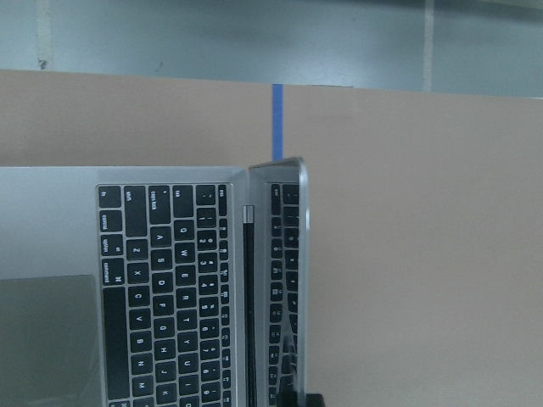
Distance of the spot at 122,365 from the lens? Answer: 0.292 m
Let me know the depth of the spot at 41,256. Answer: 0.267 m
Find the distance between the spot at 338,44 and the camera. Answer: 1.284 m
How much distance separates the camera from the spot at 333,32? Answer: 1.278 m
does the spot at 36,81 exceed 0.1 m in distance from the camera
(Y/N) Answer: Y
